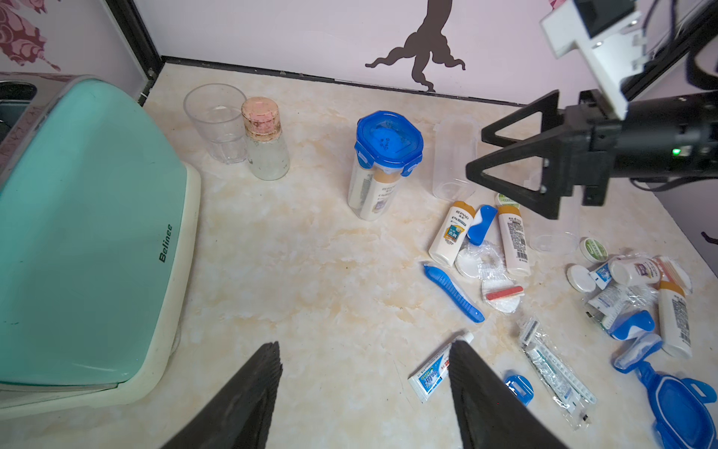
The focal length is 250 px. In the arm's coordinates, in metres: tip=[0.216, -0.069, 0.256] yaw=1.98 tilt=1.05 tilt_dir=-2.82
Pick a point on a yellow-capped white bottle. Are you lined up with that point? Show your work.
Yellow-capped white bottle: pixel (383, 191)
Going straight down, the gripper lands at: (329, 378)
Error right in the picture ≈ 0.055 m
Error up in the picture ≈ 0.202 m
Picture right, in the arm's axes = (cos(yaw), sin(yaw)) = (cos(1.98), sin(1.98)) = (-0.398, 0.917)
Picture up, in the arm's axes = (-sin(yaw), cos(yaw)) = (-0.917, -0.398)
Move = error right * picture right + error up * picture up = 0.055 * (-0.398, 0.917) + 0.202 * (-0.917, -0.398) = (-0.207, -0.030) m
Goal = tip + move = (0.216, -0.069) + (-0.207, -0.030) = (0.009, -0.099) m
Length of the move = sqrt((-0.207)^2 + (-0.030)^2) = 0.209 m
Lined up (within 0.02 m)? 0.209 >= 0.02, so no
